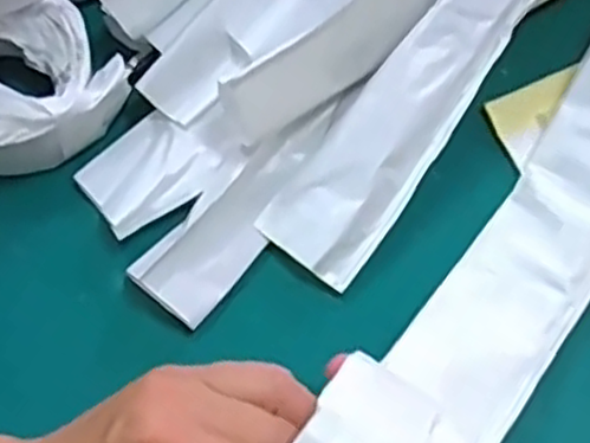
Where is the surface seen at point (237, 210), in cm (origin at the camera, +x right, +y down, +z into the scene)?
(-2.8, -0.5, 42.0)

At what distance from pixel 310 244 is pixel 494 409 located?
111 millimetres

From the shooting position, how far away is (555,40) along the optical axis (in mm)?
482

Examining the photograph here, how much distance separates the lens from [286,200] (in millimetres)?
423

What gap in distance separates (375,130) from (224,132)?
0.075m

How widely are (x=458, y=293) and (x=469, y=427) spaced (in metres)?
0.065

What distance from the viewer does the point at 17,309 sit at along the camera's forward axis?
1.368ft

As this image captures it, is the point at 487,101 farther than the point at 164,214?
Yes

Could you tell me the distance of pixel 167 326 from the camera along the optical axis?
412 mm

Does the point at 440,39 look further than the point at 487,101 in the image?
No

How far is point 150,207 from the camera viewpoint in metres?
0.414

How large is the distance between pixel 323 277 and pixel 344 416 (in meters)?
0.149

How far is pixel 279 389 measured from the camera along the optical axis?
313mm

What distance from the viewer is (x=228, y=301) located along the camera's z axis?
0.416 meters

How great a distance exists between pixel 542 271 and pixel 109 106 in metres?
0.225

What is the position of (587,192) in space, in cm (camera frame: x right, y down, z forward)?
(14.3, -1.4, 43.4)

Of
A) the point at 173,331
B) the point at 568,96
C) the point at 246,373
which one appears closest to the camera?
the point at 246,373

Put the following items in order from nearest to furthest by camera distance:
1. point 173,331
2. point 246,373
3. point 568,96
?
point 246,373 < point 173,331 < point 568,96

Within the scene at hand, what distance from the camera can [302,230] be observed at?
0.419m

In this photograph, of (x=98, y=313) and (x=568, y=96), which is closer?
(x=98, y=313)

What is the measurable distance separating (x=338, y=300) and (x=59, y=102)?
0.163 meters

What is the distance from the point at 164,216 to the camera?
1.373ft

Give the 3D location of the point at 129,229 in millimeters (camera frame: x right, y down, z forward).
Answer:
(-79, 4, 410)
